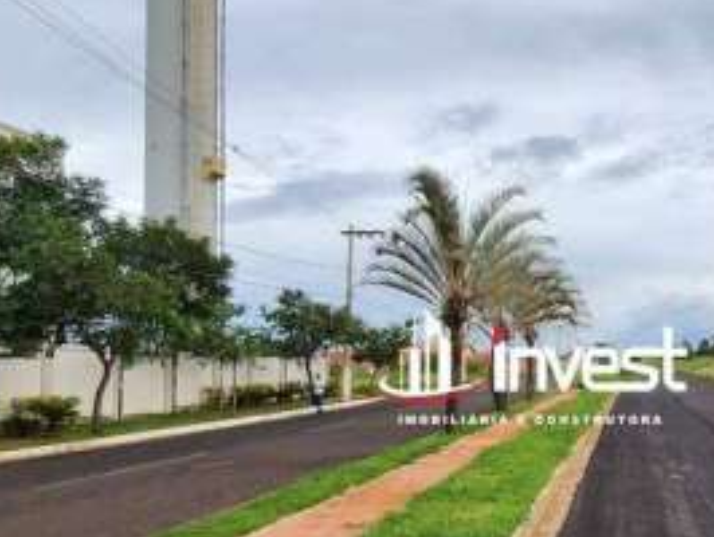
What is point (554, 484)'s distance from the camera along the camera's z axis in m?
10.1

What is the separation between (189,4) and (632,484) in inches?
1960

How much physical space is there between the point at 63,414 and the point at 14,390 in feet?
5.84

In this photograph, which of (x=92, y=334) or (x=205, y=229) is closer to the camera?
(x=92, y=334)

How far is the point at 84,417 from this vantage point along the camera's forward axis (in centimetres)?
3111

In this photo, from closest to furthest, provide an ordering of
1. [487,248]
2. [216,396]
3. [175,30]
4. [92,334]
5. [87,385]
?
[487,248] < [92,334] < [87,385] < [216,396] < [175,30]

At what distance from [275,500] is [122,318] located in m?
17.5

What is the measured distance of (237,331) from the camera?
3810cm

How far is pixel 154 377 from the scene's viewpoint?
3542 centimetres

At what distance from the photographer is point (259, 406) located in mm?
40669

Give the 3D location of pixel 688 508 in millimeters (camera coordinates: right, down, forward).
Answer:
(4017, 2927, 8360)

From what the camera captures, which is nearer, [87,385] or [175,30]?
[87,385]

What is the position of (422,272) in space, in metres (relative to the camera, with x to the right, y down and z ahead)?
(1.96, 0.20, 21.43)

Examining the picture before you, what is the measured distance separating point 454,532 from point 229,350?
2843cm

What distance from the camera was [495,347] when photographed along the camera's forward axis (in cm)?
2593

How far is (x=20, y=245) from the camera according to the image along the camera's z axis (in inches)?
1041

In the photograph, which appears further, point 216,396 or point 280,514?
point 216,396

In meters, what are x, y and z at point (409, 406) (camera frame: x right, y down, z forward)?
(2.74, 6.97, 37.53)

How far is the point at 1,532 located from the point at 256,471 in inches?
207

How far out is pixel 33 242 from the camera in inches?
1007

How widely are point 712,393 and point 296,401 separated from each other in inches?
953

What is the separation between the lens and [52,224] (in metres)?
26.5

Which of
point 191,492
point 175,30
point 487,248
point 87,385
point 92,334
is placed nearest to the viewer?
point 191,492
